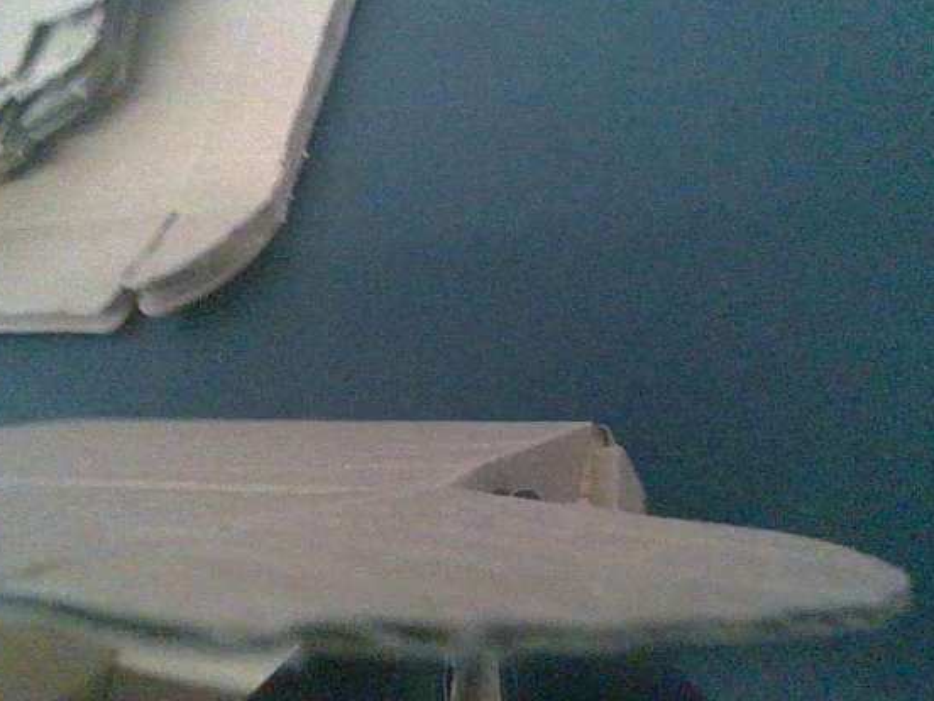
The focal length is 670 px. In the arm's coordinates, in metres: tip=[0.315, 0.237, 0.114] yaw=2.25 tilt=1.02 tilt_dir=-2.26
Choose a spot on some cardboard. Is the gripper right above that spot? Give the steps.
Cardboard: at (149, 205)
Spot straight below the gripper: (595, 606)
Error right in the picture ~ -0.197 m
Error up in the picture ~ 0.182 m
Picture right, in the arm's axes = (cos(yaw), sin(yaw)) = (cos(2.25), sin(2.25)) = (-0.628, 0.778)
Picture up, in the arm's axes = (-sin(yaw), cos(yaw)) = (-0.778, -0.628)
Move = error right * picture right + error up * picture up = -0.197 * (-0.628, 0.778) + 0.182 * (-0.778, -0.628) = (-0.018, -0.268) m
Goal = tip + move = (0.315, 0.237) + (-0.018, -0.268) = (0.297, -0.031) m
Distance to move = sqrt((-0.018)**2 + (-0.268)**2) = 0.269 m
Lined up (within 0.02 m)? 0.269 >= 0.02, so no
